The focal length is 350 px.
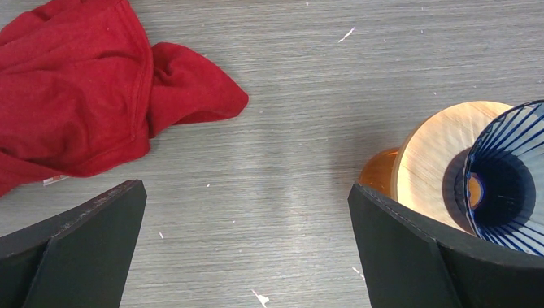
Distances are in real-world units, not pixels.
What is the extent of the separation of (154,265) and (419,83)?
0.338 meters

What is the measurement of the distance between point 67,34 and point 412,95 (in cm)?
35.6

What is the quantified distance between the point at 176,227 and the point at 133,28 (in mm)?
204

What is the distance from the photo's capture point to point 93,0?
34.6 cm

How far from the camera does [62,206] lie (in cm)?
34.8

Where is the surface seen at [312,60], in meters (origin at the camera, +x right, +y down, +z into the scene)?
(0.043, -0.101, 0.381)

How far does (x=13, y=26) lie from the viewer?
34.4 centimetres

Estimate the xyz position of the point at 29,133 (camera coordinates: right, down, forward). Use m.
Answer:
(-0.216, -0.018, 0.298)

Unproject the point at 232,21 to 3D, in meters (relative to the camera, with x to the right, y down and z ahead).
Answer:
(-0.044, -0.145, 0.380)

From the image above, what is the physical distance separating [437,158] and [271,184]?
0.172m

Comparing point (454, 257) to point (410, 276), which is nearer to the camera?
point (454, 257)

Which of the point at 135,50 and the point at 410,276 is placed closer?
the point at 410,276

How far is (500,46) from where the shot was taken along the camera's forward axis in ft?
1.301

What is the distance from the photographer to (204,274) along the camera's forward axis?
352mm

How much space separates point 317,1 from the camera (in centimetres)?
38.8

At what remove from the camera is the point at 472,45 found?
39.5 cm

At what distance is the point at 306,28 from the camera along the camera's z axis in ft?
1.261

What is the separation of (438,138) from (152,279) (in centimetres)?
29.0

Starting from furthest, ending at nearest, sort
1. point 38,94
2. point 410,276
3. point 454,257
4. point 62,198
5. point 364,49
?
1. point 364,49
2. point 62,198
3. point 38,94
4. point 410,276
5. point 454,257

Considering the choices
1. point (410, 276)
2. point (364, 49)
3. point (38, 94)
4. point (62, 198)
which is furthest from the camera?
point (364, 49)

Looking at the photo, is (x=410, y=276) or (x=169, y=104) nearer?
(x=410, y=276)

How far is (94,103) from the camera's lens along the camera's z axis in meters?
0.319

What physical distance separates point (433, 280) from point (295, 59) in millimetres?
324
